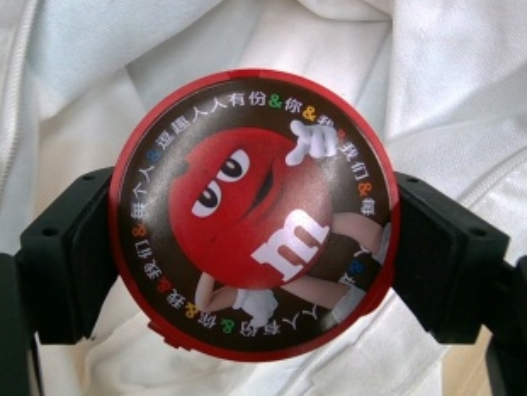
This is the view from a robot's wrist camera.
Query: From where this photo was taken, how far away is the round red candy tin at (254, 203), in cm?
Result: Around 7.1 centimeters.
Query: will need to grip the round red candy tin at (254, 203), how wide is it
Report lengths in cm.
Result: Around 5.7 centimeters, I'd say.
